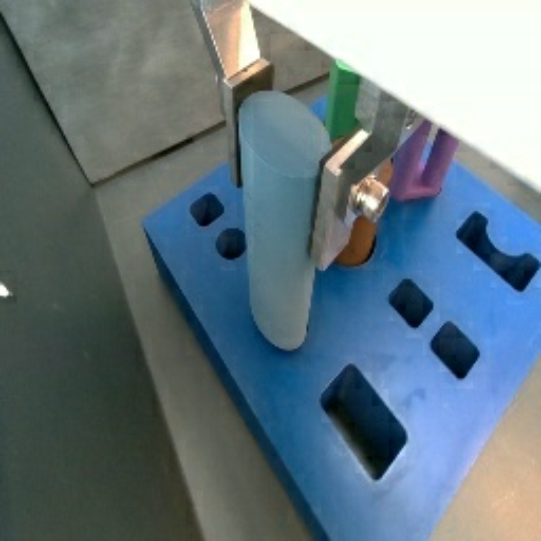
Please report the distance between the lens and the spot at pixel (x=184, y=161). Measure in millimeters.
355 millimeters.
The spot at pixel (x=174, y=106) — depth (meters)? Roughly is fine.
0.36 meters.
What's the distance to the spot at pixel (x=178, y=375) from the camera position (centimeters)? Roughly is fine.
24 centimeters.
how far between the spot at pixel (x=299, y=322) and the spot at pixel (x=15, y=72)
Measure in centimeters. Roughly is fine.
29 centimeters.
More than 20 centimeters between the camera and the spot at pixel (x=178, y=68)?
Yes.
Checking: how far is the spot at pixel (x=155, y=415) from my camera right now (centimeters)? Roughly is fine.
22 centimeters.
